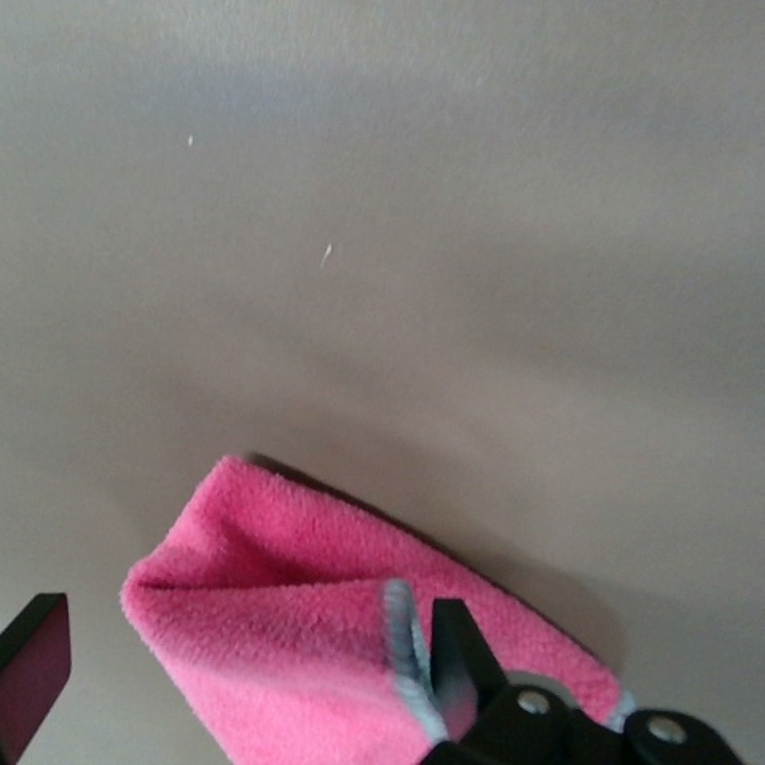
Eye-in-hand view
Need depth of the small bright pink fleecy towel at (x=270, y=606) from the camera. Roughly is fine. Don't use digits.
six inches

